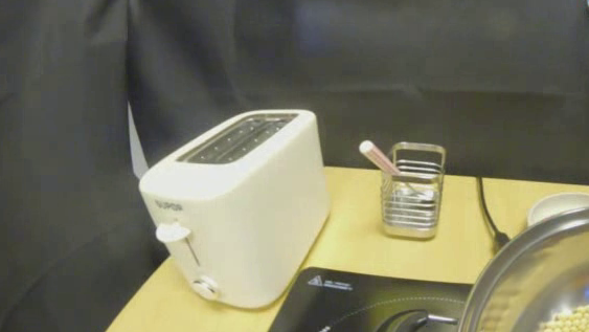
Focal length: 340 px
From this vantage point, how far off is the surface at (x=276, y=60)? No need to be exact. Answer in a sentence.
Answer:
The surface at (x=276, y=60) lies at roughly 61cm from the camera.
how about the surface at (x=434, y=299), is it farther than 15cm from the camera
Yes or no?
Answer:
Yes
In this photo, does the surface at (x=343, y=124) lie less than 100cm from the point the shot was taken from? Yes or no?
Answer:
Yes
What distance separates the surface at (x=186, y=307) from the camera? No need to be exact. Answer in a sentence.
Answer:
The surface at (x=186, y=307) is at a depth of 37cm.
I'd like to know which is nearer the camera: the surface at (x=401, y=116) or the surface at (x=355, y=233). Answer in a sentence.
Answer:
Between the surface at (x=401, y=116) and the surface at (x=355, y=233), the one more in the foreground is the surface at (x=355, y=233).
Camera distance of the surface at (x=269, y=152)? No need to be exact. Answer in a sentence.
Answer:
From the lens, the surface at (x=269, y=152) is about 34cm away.
